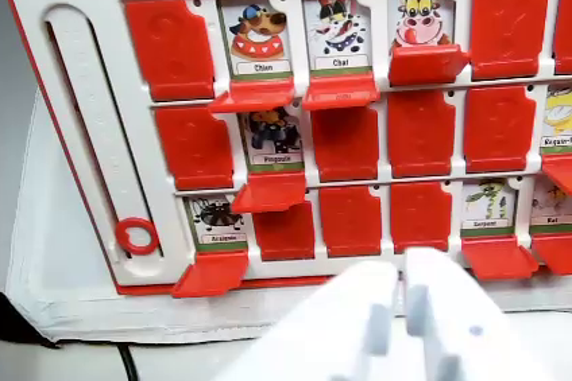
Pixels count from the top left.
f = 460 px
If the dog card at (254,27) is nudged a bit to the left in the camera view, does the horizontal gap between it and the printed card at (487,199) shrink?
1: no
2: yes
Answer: 1
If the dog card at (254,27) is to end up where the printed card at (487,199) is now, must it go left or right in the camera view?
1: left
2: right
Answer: 2
